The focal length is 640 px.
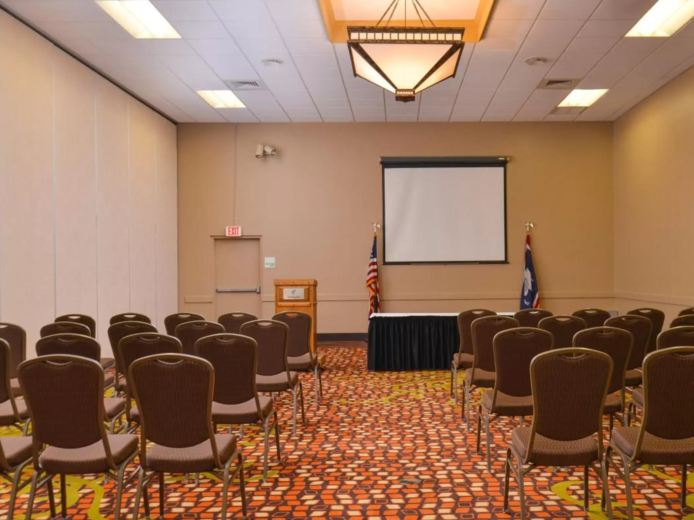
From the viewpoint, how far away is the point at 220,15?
6934 millimetres

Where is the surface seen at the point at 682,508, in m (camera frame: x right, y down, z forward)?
(1.99, 1.47, 3.71)

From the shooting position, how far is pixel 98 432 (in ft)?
11.1

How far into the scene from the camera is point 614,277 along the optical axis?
40.2 ft

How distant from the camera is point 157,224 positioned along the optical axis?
1157 cm

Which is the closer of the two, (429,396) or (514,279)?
(429,396)

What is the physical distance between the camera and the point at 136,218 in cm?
1059

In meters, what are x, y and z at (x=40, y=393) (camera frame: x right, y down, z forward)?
(-1.52, 0.67, 3.30)

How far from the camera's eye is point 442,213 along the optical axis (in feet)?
40.3

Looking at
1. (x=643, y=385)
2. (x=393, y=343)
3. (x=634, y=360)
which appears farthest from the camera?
(x=393, y=343)

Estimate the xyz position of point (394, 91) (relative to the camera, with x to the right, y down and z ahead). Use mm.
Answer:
(534, -1879, 7036)

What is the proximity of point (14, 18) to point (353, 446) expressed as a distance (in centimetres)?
594

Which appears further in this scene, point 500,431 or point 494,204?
point 494,204

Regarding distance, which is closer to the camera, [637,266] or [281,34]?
[281,34]

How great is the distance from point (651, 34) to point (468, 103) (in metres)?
3.65

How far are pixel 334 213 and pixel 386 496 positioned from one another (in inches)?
342

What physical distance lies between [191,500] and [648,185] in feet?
30.7

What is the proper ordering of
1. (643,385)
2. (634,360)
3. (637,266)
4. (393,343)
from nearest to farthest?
(643,385) → (634,360) → (393,343) → (637,266)

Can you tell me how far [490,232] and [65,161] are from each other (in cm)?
756

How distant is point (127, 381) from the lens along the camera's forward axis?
373 centimetres

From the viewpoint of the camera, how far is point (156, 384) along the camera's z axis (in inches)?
132

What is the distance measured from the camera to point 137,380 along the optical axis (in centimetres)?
337

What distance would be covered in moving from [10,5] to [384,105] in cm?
587
